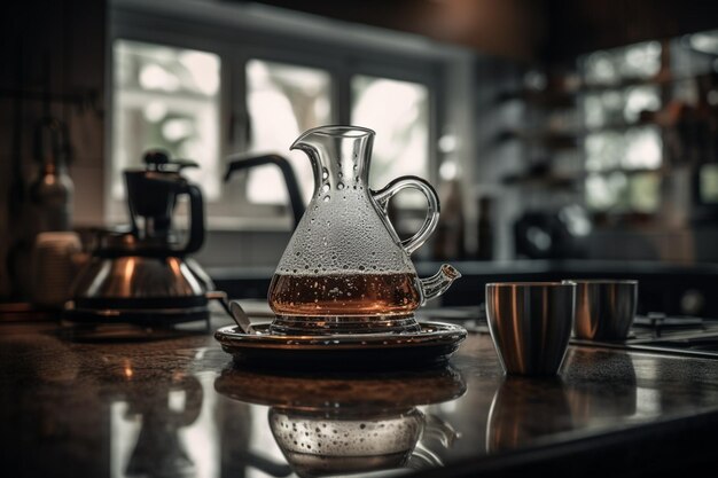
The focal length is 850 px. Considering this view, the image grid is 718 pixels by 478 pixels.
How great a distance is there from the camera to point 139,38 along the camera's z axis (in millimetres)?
3318

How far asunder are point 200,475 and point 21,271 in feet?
6.61

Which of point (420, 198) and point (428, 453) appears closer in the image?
point (428, 453)

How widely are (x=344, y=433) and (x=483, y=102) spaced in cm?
402

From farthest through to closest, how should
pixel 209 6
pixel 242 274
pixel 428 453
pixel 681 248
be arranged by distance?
1. pixel 681 248
2. pixel 209 6
3. pixel 242 274
4. pixel 428 453

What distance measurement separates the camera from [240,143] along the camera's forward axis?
360 centimetres

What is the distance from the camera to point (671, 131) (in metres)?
3.97

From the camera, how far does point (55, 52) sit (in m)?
2.89

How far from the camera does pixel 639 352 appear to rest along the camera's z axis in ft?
3.13

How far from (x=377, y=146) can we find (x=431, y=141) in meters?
0.41

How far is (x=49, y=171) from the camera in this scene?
7.10ft

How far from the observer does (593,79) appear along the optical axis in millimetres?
4480

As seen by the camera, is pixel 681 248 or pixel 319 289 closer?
pixel 319 289

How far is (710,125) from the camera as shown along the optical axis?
3.79 metres

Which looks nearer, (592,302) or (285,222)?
(592,302)

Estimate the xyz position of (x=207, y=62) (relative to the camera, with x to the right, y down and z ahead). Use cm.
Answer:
(-64, -74, 356)

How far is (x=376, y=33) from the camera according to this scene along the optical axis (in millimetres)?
3898

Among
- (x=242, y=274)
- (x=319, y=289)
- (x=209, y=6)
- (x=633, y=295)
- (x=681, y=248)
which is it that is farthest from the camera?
(x=681, y=248)

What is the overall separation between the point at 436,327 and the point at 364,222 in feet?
0.50

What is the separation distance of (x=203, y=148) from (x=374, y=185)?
918mm

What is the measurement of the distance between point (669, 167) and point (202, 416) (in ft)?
12.7

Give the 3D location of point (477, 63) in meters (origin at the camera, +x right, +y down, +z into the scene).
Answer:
(0.61, -0.91, 4.37)

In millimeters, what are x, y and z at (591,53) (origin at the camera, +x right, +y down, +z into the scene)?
(1233, -986, 4488)
